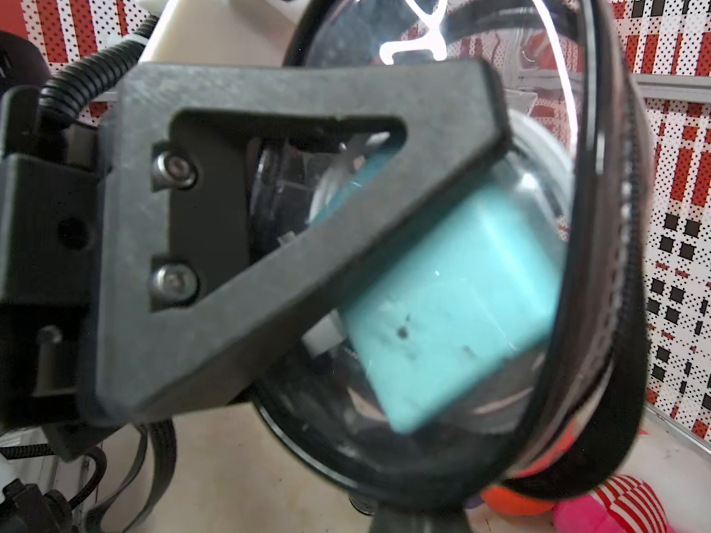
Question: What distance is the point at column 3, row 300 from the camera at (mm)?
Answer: Estimated at 90 millimeters.

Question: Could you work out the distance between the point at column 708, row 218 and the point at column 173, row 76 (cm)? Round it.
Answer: Around 70 centimeters.

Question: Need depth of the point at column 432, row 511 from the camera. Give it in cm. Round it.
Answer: Close to 8 centimeters.

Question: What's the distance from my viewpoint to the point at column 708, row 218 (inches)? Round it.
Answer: 21 inches or so.

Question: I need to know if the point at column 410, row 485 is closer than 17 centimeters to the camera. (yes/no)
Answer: yes

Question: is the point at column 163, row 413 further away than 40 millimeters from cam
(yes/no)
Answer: yes

